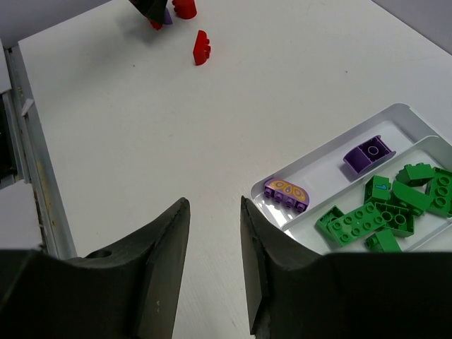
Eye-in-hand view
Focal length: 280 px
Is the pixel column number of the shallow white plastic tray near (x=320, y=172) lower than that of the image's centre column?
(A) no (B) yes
A
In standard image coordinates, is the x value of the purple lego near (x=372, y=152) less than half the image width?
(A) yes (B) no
B
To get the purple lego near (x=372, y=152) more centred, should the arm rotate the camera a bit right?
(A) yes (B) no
A
